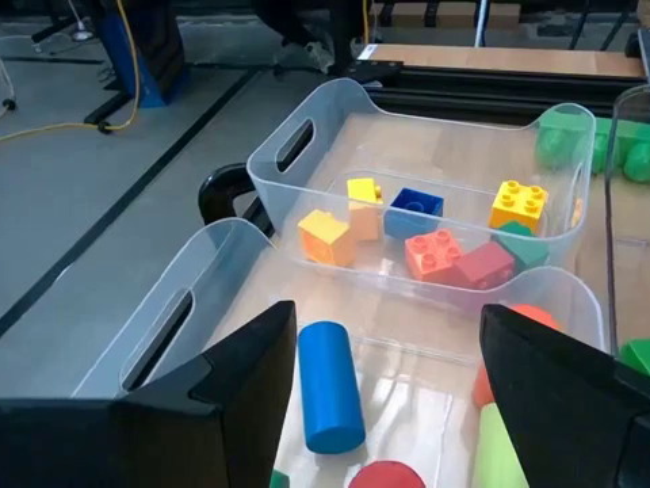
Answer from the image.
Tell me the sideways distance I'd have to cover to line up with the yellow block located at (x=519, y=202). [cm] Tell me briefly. 11.7 cm right, approximately.
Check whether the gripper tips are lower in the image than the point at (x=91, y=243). Yes.
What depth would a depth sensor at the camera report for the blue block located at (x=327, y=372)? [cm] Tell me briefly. About 22.5 cm from the camera.
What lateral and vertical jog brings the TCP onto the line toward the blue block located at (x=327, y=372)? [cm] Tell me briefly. Correction is 1.6 cm left and 8.1 cm down.
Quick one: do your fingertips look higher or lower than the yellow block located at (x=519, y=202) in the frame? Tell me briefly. In the frame, the fingertips appear lower than the yellow block located at (x=519, y=202).
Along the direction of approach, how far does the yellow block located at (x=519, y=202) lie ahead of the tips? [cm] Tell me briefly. About 20.7 cm along the axis.
